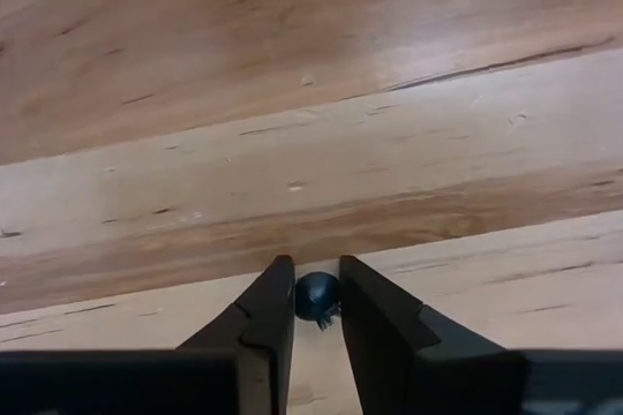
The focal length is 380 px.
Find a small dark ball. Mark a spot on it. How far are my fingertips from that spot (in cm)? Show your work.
Where the fingertips would meet: pixel (323, 275), depth ≈ 11.0 cm
Small dark ball: pixel (317, 297), depth ≈ 10.6 cm
Forward = object depth - fingertip depth = 10.6 - 11.0 = -0.4 cm
Right of the fingertips ≈ -0.2 cm
Down from the fingertips ≈ 0.6 cm
Straight-line distance = √(forward² + right² + down²) = √((-0.4)² + (-0.2)² + 0.6²) = 0.7 cm
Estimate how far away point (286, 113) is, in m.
0.092
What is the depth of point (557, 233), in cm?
10.8
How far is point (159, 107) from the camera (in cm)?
9.0
